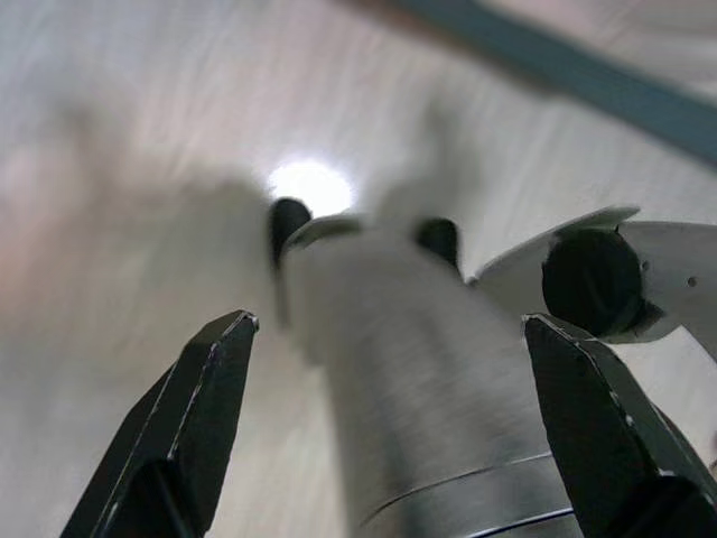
How far does the camera sit from the spot at pixel (454,72)? Reply in plain English. That's 625 mm.
How far does the spot at pixel (185,145) lie from the point of view of this shot? Reply in plain English. Maybe 583 mm.
Judging from the image, how far is the spot at pixel (440,154) from the spot at pixel (603,462)? Reply in plain English. Straight line: 610 mm.
how far between the spot at pixel (454,72) and the spot at pixel (106,198)
Reply in plain English. roughly 494 mm
